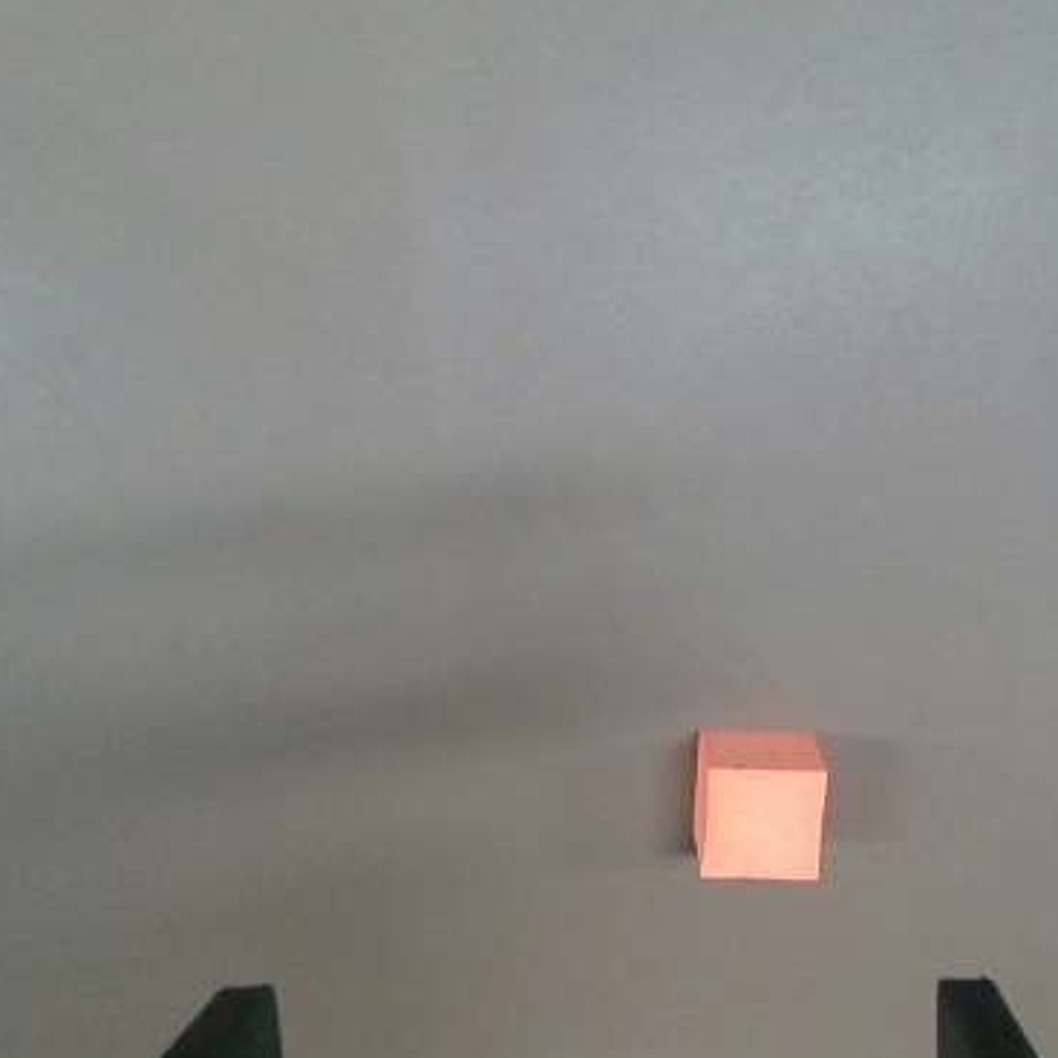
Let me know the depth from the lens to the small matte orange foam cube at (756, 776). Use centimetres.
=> 55 centimetres.
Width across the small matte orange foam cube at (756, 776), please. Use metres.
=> 0.06 metres.
